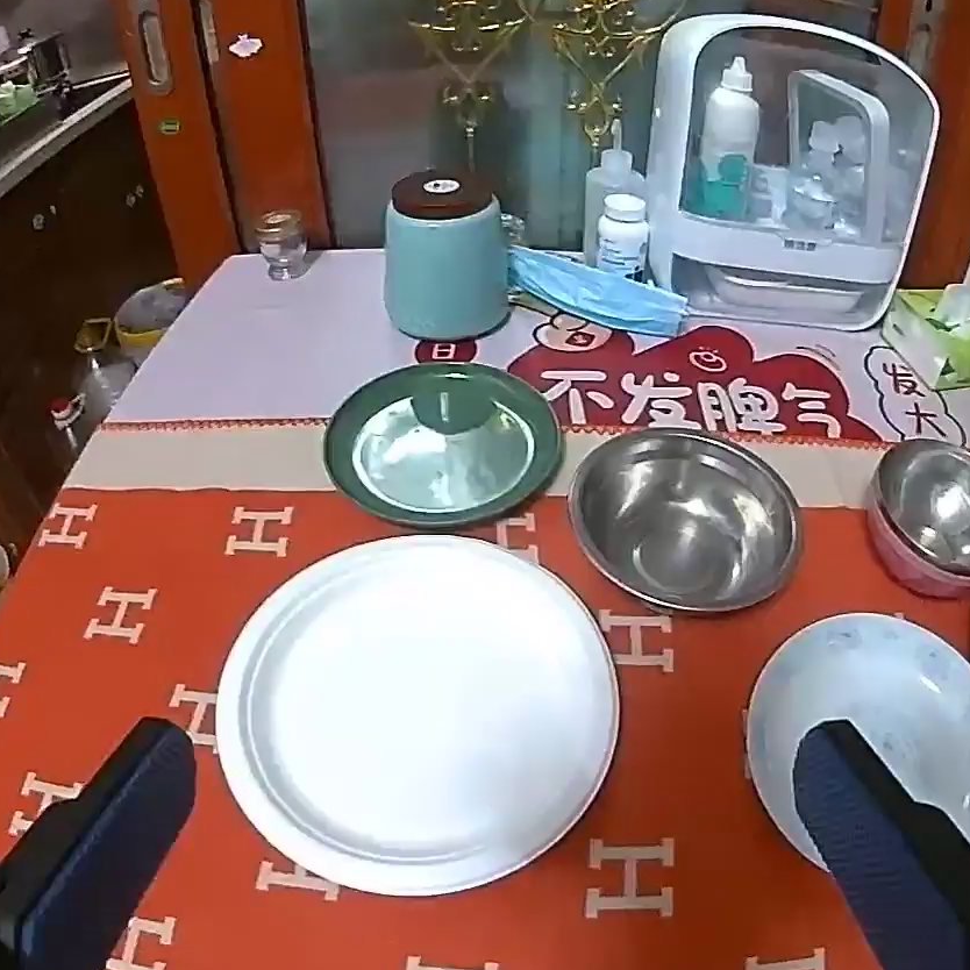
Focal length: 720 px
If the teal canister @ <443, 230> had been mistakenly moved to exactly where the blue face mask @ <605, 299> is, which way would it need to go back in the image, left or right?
left

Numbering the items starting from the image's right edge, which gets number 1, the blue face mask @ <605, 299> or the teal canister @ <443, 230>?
the blue face mask

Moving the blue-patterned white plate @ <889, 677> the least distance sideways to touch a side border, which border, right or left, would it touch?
right

